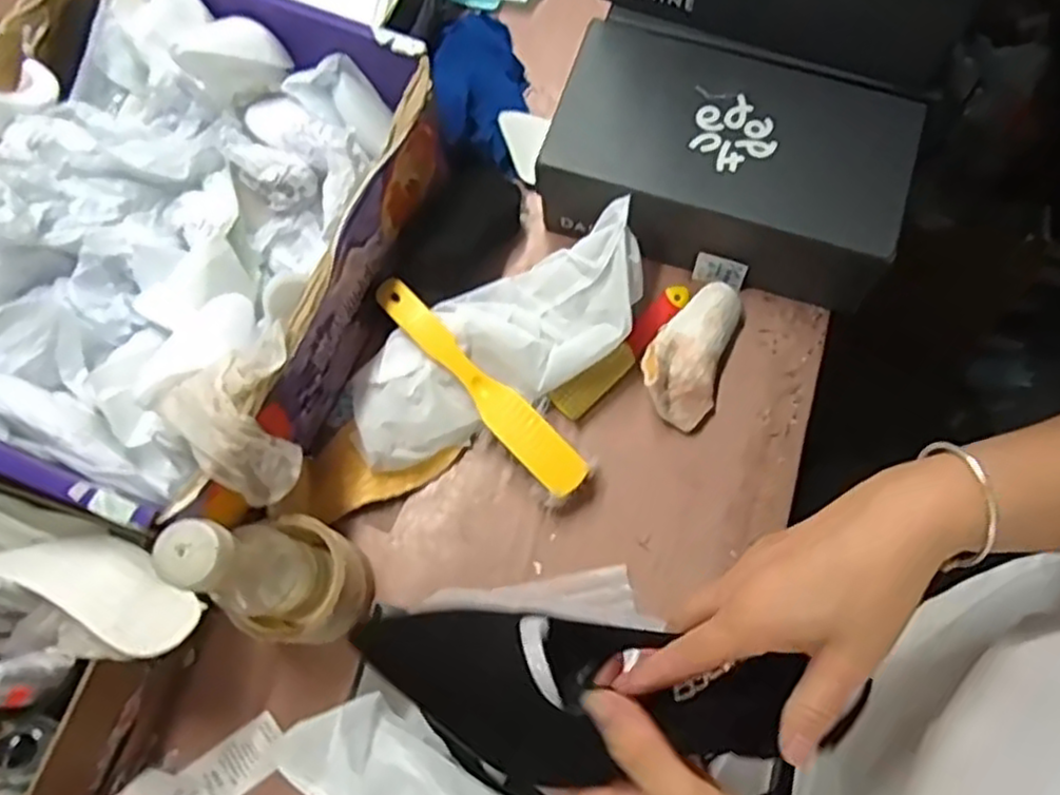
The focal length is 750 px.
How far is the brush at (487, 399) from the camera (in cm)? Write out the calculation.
Edges: (380, 285), (579, 488)
True size across the line of sight ≈ 23.5 cm
Size in the image = √((579 − 380)² + (488 − 285)²) = 284 px
Distance = focal length × true size ÷ size in the image = 750 × 23.5 ÷ 284 = 62.1 cm
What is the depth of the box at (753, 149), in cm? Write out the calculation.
Edges: (553, 114), (904, 212)
True size across the line of sight ≈ 31.9 cm
Size in the image = √((904 − 553)² + (212 − 114)²) = 364 px
Distance = focal length × true size ÷ size in the image = 750 × 31.9 ÷ 364 = 65.7 cm
